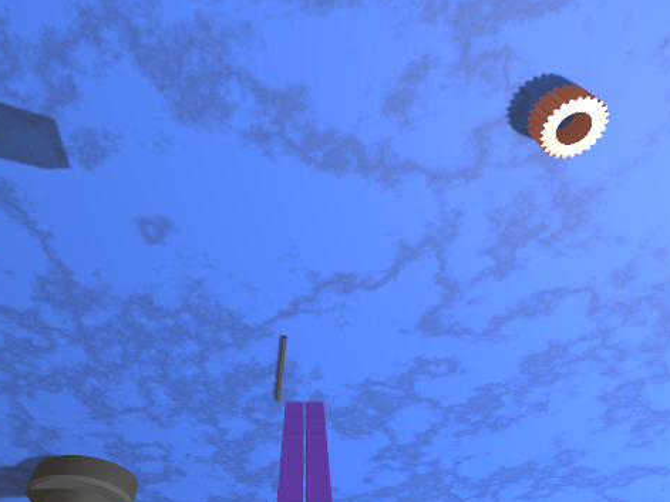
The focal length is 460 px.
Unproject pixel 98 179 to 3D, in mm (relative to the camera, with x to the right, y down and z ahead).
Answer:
(-113, -34, 213)

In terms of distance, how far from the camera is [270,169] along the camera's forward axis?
0.216 m

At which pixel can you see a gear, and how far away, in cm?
[575,130], 20.8 cm

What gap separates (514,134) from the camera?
21.4 cm

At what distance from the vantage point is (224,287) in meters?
0.259

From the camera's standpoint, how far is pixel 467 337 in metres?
0.297

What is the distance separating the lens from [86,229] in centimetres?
22.9

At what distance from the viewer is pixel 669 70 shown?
0.661ft

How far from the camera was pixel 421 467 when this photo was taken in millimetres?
398

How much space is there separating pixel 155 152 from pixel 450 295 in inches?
7.00

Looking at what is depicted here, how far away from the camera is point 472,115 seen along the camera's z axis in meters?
0.207

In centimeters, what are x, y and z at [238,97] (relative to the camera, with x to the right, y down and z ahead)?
(-4.1, -6.5, 19.4)

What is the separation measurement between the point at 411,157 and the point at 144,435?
298 millimetres
